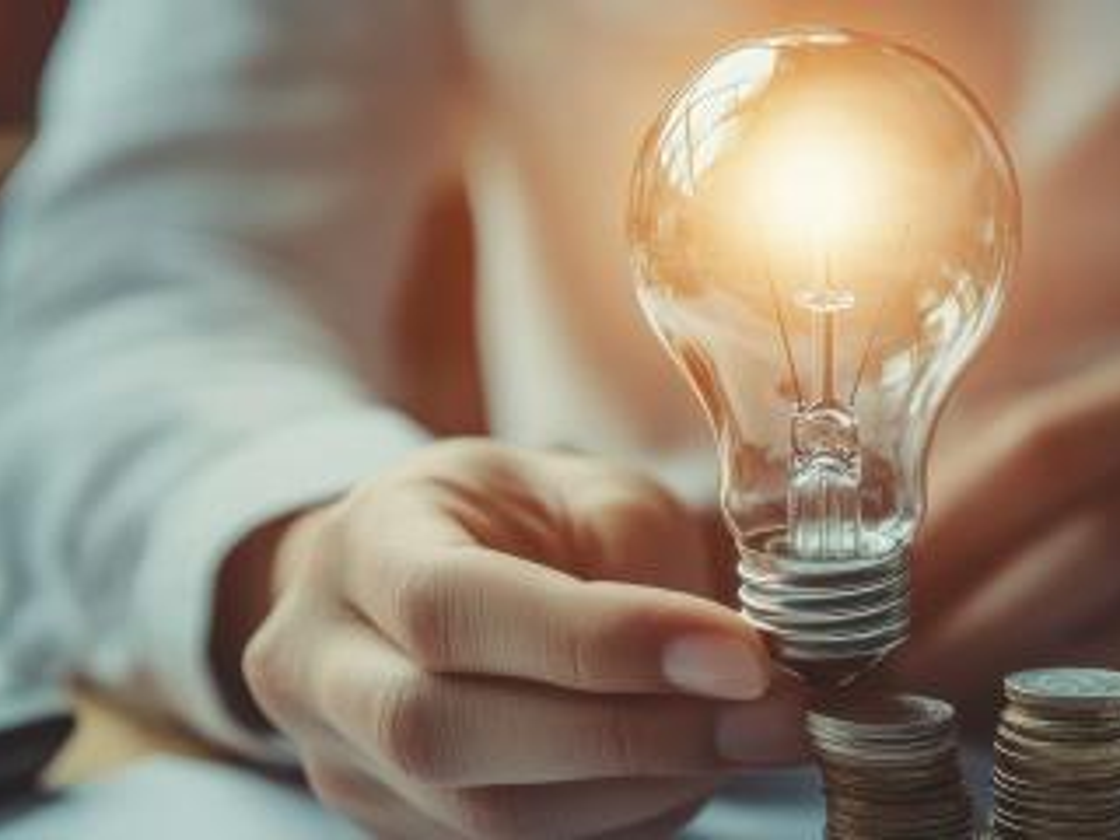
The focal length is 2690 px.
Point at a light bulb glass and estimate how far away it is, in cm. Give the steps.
Position in the image: (820, 309)
Edges: (820, 29), (827, 680)
Apparent span = sqrt((827 - 820)**2 + (680 - 29)**2) = 651 px
Real span ~ 10.6 cm
Depth = focal length * real span / apparent span = 2690 * 10.6 / 651 = 43.8 cm
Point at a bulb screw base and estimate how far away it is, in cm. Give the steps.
Position in the image: (827, 610)
Edges: (736, 593), (908, 624)
Apparent span = sqrt((908 - 736)**2 + (624 - 593)**2) = 175 px
Real span ~ 2.7 cm
Depth = focal length * real span / apparent span = 2690 * 2.7 / 175 = 41.5 cm
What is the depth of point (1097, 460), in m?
0.535
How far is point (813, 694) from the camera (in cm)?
42.6
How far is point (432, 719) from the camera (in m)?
0.428
